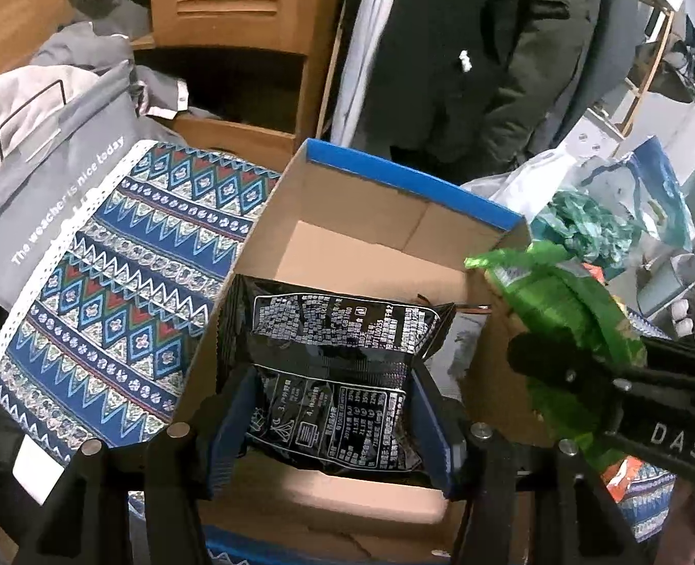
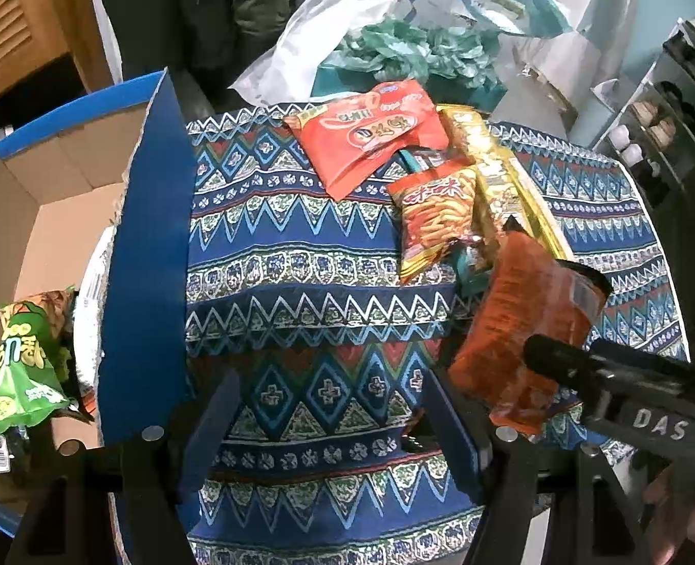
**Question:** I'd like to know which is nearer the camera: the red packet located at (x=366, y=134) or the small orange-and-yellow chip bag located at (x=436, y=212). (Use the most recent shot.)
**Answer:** The small orange-and-yellow chip bag

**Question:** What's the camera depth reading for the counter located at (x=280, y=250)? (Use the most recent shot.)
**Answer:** 21.8 centimetres

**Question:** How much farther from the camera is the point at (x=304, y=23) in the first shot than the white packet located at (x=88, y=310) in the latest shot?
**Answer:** 28.7 centimetres

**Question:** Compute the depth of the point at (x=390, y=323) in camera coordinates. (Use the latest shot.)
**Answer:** 22.5 centimetres

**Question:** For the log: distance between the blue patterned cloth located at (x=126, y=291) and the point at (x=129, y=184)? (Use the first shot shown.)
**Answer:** 15.4 centimetres

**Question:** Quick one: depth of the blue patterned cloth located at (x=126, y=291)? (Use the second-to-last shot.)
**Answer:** 26.9 centimetres

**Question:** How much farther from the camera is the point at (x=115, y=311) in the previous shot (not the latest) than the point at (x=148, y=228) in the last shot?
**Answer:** 11.1 centimetres

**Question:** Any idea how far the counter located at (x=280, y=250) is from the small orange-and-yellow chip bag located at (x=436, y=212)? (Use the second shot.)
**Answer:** 11.4 centimetres

